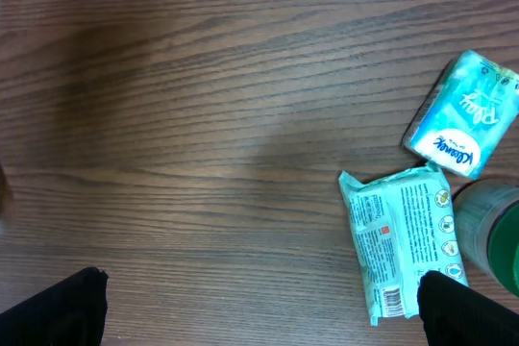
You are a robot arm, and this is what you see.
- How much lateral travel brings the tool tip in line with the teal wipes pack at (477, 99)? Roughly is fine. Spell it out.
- Right fourteen centimetres
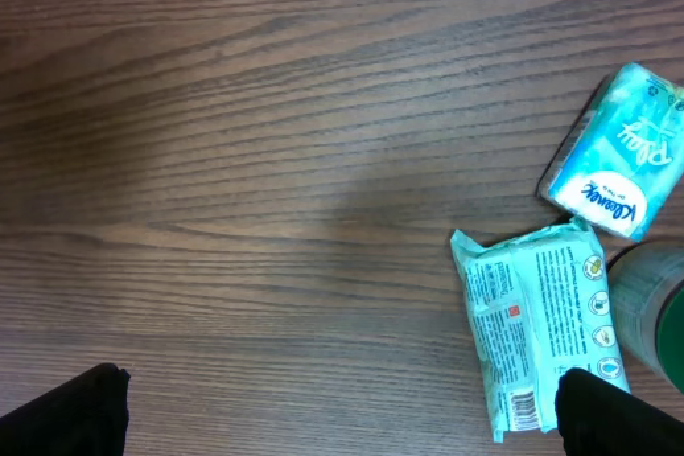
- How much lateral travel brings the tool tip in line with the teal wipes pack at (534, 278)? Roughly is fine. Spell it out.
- Right nine centimetres
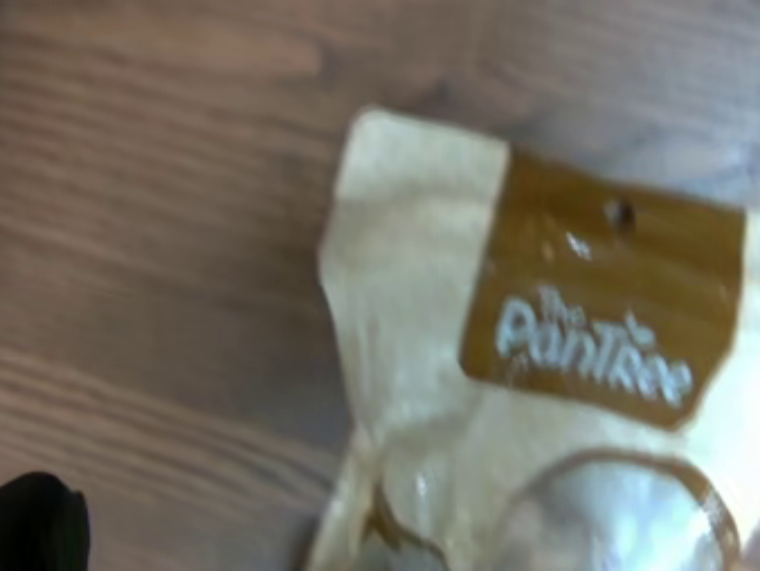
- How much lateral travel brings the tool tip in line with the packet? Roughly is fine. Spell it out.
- Right five centimetres
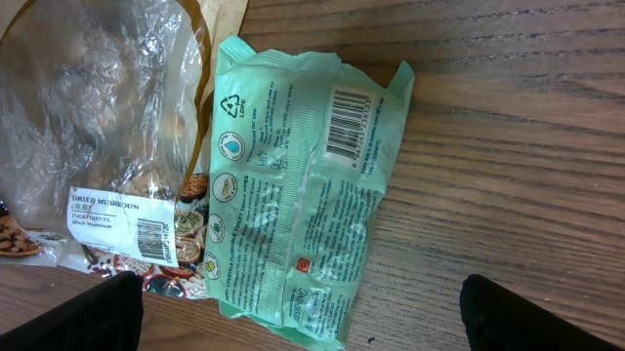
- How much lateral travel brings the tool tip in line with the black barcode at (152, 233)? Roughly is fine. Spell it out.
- Left seven centimetres
